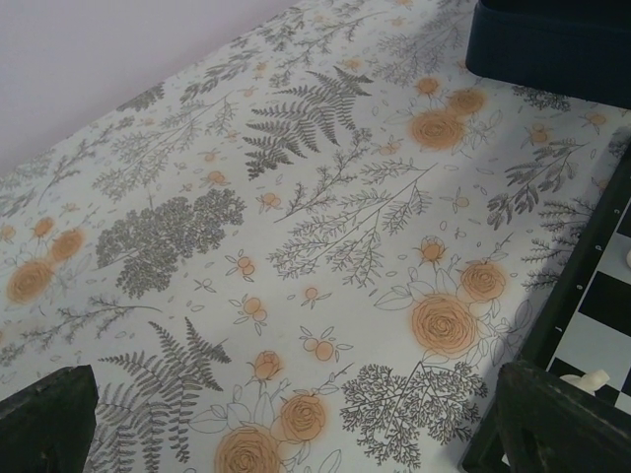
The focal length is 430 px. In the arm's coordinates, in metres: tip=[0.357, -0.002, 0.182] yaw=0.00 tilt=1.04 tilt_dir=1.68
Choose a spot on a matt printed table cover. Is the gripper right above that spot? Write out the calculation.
Matt printed table cover: at (282, 245)
Where the gripper would land: (352, 470)
Gap right in the image ≈ -0.040 m
Gap up in the image ≈ 0.151 m
Image right, in the arm's axes = (cos(yaw), sin(yaw)) = (cos(0.00), sin(0.00)) = (1.000, 0.000)
Image up, in the arm's axes = (-sin(yaw), cos(yaw)) = (0.000, 1.000)
Move = gap right * image right + gap up * image up = -0.040 * (1.000, 0.000) + 0.151 * (0.000, 1.000) = (-0.040, 0.151) m
Target = tip + move = (0.357, -0.002) + (-0.040, 0.151) = (0.317, 0.149) m
Distance to move = sqrt((-0.040)^2 + 0.151^2) = 0.156 m
Lined up (within 0.02 m)? 0.156 >= 0.02, so no
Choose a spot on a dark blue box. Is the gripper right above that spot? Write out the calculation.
Dark blue box: at (607, 51)
Where the gripper would land: (352, 470)
Gap right in the image ≈ 0.212 m
Gap up in the image ≈ 0.260 m
Image right, in the arm's axes = (cos(yaw), sin(yaw)) = (cos(0.00), sin(0.00)) = (1.000, 0.000)
Image up, in the arm's axes = (-sin(yaw), cos(yaw)) = (0.000, 1.000)
Move = gap right * image right + gap up * image up = 0.212 * (1.000, 0.000) + 0.260 * (0.000, 1.000) = (0.212, 0.260) m
Target = tip + move = (0.357, -0.002) + (0.212, 0.260) = (0.569, 0.258) m
Distance to move = sqrt(0.212^2 + 0.260^2) = 0.335 m
Lined up (within 0.02 m)? 0.335 >= 0.02, so no
